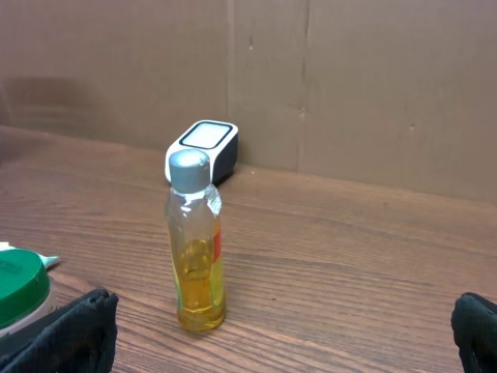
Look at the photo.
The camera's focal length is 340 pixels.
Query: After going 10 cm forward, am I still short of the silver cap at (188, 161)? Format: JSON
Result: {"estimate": true}
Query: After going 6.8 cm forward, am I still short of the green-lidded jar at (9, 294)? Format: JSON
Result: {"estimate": true}
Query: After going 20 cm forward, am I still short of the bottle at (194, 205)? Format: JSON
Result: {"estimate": false}
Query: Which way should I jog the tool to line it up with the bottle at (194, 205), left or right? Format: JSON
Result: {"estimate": "left"}
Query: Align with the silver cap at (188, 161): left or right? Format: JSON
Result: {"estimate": "left"}
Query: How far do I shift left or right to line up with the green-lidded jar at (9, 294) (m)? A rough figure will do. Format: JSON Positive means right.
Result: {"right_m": -0.19}
